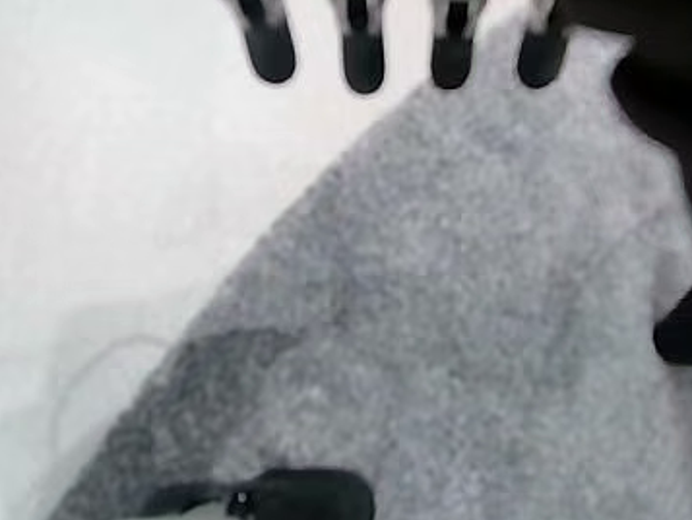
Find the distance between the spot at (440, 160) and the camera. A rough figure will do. 69 cm
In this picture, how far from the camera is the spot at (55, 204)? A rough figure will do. 65 cm
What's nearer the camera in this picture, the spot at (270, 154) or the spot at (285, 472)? the spot at (285, 472)
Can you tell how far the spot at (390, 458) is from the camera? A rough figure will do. 59 cm
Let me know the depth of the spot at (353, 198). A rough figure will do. 67 cm
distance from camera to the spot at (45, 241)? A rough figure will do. 64 cm
